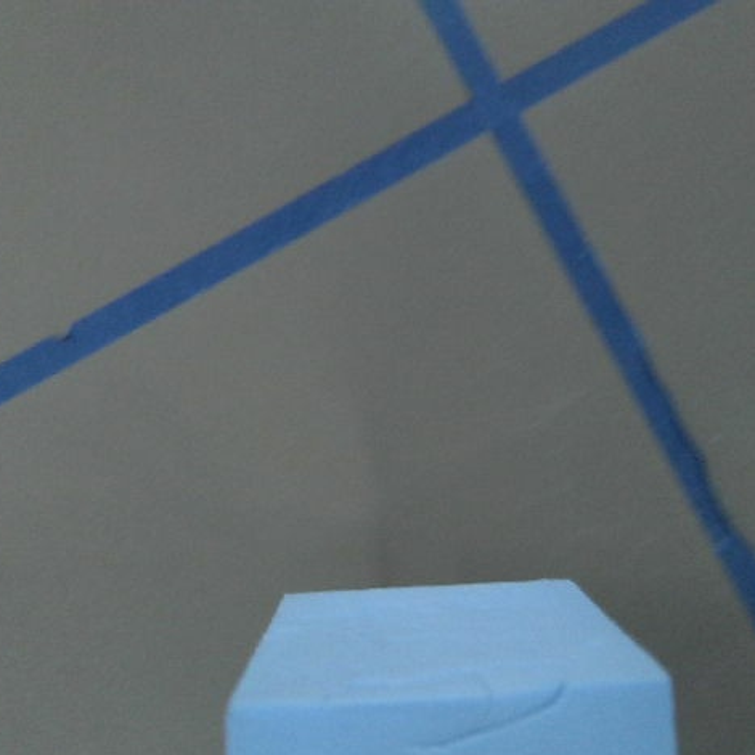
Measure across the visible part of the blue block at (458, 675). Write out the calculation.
Actual span ≈ 6.6 cm
Opposite edges: (243, 675), (667, 675)
Span in the image = 667 - 243 = 424 px
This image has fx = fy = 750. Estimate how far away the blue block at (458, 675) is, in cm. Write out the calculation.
Distance = focal length · actual span / span in the image = 750 · 6.6 / 424 = 11.7 cm
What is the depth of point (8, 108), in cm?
19.8
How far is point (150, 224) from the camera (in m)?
0.200
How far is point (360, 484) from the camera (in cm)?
19.4
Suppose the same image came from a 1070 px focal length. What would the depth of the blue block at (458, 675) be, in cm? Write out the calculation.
Distance = focal length · actual span / span in the image = 1070 · 6.6 / 424 = 16.7 cm
